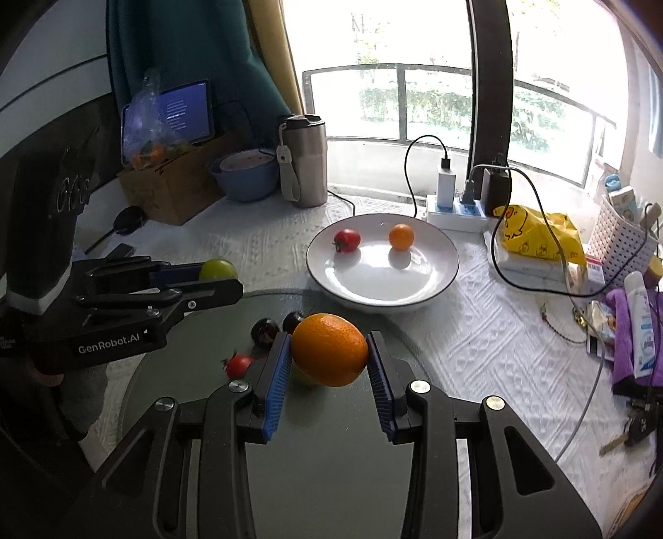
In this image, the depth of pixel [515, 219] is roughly 26 centimeters.
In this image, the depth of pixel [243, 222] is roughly 44 centimeters.
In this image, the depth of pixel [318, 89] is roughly 163 centimeters.
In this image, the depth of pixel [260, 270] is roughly 33 centimeters.
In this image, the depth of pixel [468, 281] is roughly 27 centimeters.
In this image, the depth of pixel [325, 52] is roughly 138 centimeters.
